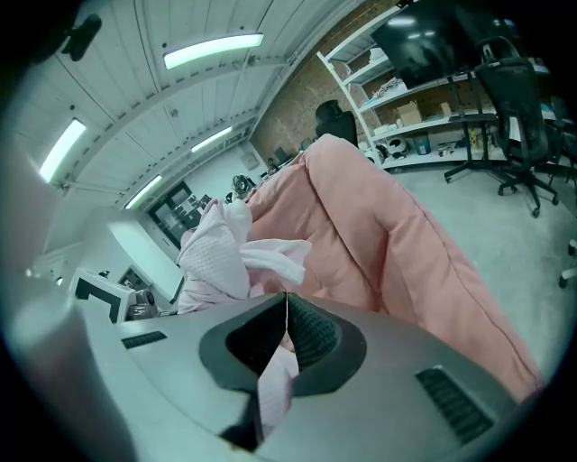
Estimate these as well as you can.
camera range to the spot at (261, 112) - 11 feet
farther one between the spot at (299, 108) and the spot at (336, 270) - the spot at (299, 108)
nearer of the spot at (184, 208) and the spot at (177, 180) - the spot at (177, 180)
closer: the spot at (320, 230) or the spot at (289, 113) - the spot at (320, 230)
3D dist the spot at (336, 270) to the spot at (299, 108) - 12 feet
